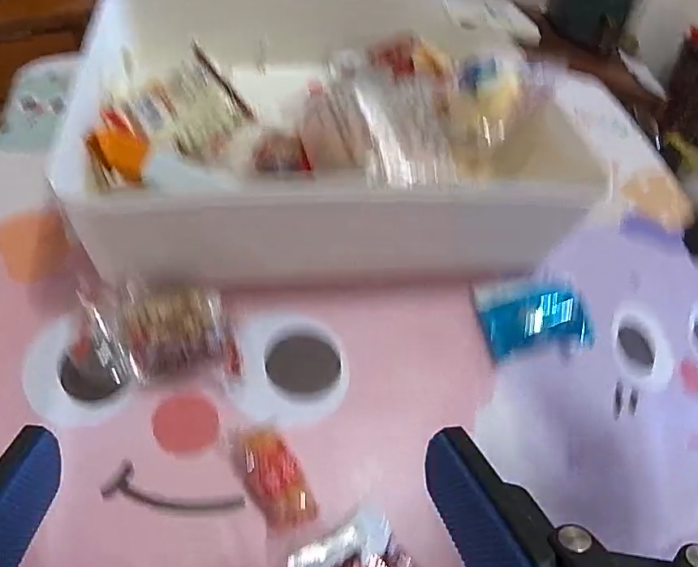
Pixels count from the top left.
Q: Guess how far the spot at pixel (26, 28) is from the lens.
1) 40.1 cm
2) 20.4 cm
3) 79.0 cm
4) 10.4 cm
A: 3
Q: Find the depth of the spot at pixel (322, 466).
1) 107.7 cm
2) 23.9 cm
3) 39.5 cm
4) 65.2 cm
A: 2
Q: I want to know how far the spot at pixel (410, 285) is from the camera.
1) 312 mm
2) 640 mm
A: 1
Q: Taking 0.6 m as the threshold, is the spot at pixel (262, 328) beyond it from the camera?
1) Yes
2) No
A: 2
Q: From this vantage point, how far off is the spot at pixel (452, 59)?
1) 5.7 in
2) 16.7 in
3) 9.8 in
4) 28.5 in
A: 2
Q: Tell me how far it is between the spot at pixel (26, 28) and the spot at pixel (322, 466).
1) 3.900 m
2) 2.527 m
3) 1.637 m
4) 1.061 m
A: 4
